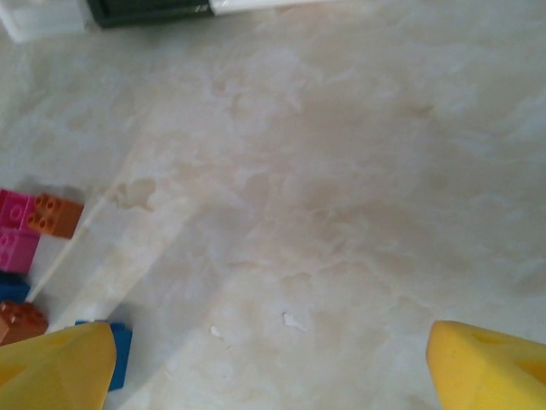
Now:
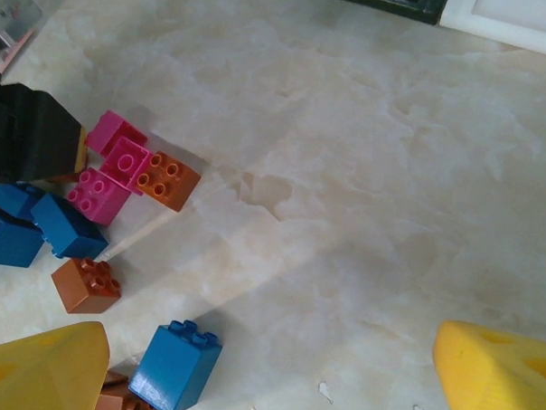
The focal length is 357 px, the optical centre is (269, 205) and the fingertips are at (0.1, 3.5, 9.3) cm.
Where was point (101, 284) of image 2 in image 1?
[21, 317]
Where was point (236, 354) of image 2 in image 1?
[144, 333]
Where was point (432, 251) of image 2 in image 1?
[266, 185]
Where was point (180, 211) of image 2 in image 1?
[73, 236]
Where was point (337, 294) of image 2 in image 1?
[206, 250]
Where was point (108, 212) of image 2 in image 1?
[22, 260]
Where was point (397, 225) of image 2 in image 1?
[236, 177]
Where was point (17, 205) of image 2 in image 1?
out of view
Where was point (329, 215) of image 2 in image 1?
[186, 191]
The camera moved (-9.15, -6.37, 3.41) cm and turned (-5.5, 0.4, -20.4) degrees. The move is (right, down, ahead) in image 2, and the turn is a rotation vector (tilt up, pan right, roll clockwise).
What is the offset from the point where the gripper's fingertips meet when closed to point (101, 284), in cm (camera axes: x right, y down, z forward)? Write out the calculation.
Same point in image 1: (21, 317)
Lens distortion: small
With the camera's turn undone = (21, 317) rotated by (5.5, -0.4, 20.4) degrees = (3, 189)
Disparity in x = 3 - 101 = -98 px
Pixels from centre = 3 - 269 = -266 px
Depth = (focal length · move right - pixels from centre · move ahead) / disparity = (357 · (-9.15) - (-266) · 3.41) / (-98) = (-3266.55 - (-907.06)) / (-98) = -2359.49 / (-98) = 24.1 cm
Right of the camera = (x - centre x) · depth / focal length = (101 - 269) · 24.1 / 357 = -11.3 cm
Down from the camera = (y - centre y) · depth / focal length = (284 - 205) · 24.1 / 357 = 5.3 cm
Offset = (right, down, depth) - fingertips = (-11.3, 5.3, 24.1) - (0.1, 3.5, 9.3) = (-11.4, 1.8, 14.8) cm
If I closed now, would that point be between the fingertips? no
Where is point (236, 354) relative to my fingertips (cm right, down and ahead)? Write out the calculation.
Same point in image 1: (144, 333)
Lens distortion: small
With the camera's turn undone = (144, 333) rotated by (5.5, -0.4, 20.4) degrees = (114, 246)
Disparity in x = 114 - 236 = -122 px
Pixels from centre = 114 - 269 = -155 px
Depth = (focal length · move right - pixels from centre · move ahead) / disparity = (357 · (-9.15) - (-155) · 3.41) / (-122) = (-3266.55 - (-528.55)) / (-122) = -2738 / (-122) = 22.4 cm
Right of the camera = (x - centre x) · depth / focal length = (236 - 269) · 22.4 / 357 = -2.1 cm
Down from the camera = (y - centre y) · depth / focal length = (354 - 205) · 22.4 / 357 = 9.3 cm
Offset = (right, down, depth) - fingertips = (-2.1, 9.3, 22.4) - (0.1, 3.5, 9.3) = (-2.2, 5.8, 13.1) cm
If I closed now, would that point be between the fingertips? no
